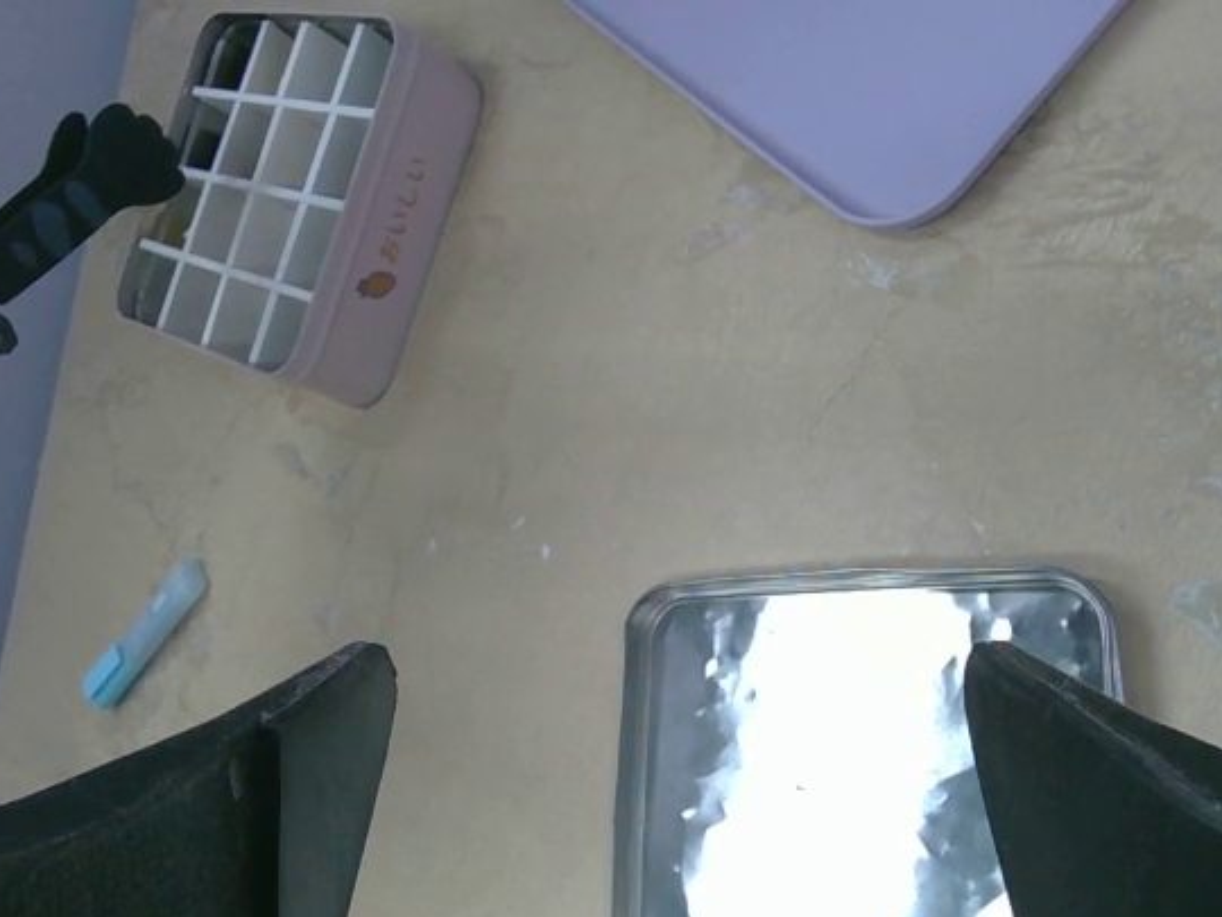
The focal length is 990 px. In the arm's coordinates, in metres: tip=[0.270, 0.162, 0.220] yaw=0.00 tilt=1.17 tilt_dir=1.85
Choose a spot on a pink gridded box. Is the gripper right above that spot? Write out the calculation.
Pink gridded box: pixel (326, 112)
Where the gripper would land: (1031, 708)
Offset right in the image ~ -0.302 m
Offset up in the image ~ 0.298 m
Image right, in the arm's axes = (cos(yaw), sin(yaw)) = (cos(0.00), sin(0.00)) = (1.000, 0.000)
Image up, in the arm's axes = (-sin(yaw), cos(yaw)) = (0.000, 1.000)
Move = offset right * image right + offset up * image up = -0.302 * (1.000, 0.000) + 0.298 * (0.000, 1.000) = (-0.302, 0.298) m
New position = tip + move = (0.270, 0.162) + (-0.302, 0.298) = (-0.032, 0.460) m
Distance to move = sqrt((-0.302)**2 + 0.298**2) = 0.424 m
Lined up (within 0.02 m)? 0.424 >= 0.02, so no
